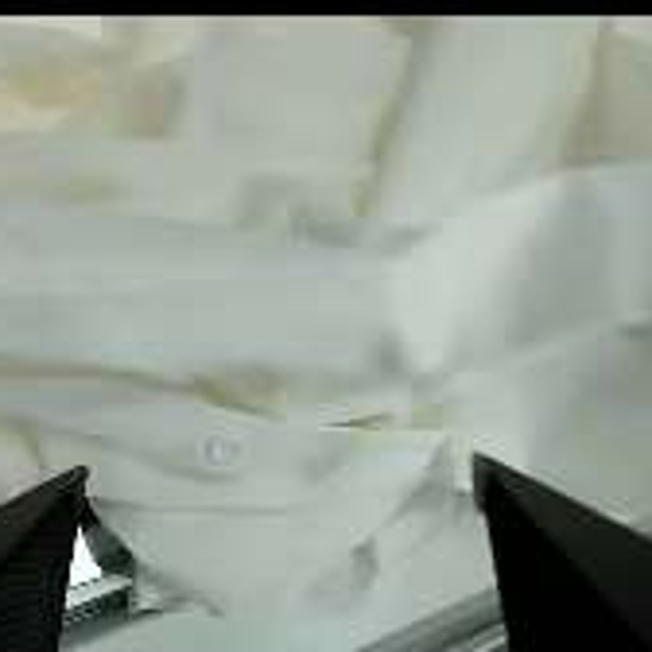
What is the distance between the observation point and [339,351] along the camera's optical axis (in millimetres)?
360

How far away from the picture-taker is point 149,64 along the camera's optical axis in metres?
0.309

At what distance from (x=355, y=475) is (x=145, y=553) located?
8.4 centimetres

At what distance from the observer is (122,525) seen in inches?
12.09

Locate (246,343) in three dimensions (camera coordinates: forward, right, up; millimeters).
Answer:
(335, -29, -6)

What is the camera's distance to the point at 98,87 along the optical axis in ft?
0.993

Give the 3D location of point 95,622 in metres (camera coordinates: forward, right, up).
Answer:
(0.353, -0.089, -0.115)

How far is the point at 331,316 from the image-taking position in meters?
0.354

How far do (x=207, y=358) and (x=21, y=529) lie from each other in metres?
0.227

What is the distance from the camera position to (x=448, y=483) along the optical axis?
428 millimetres

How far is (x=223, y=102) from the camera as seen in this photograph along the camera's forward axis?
0.326 metres

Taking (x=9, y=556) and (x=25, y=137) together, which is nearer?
(x=9, y=556)

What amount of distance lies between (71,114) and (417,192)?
0.144 m

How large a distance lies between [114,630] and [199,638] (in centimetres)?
3.9

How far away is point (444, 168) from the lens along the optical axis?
0.384 meters

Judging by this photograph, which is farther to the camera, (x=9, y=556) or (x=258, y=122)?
(x=258, y=122)

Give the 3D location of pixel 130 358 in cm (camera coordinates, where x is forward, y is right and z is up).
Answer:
(31.2, -6.6, -1.1)

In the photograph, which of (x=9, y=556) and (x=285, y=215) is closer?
(x=9, y=556)

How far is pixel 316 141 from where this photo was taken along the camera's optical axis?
0.352 meters

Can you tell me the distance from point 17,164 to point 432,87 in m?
0.166

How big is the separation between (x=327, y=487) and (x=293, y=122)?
0.444 feet
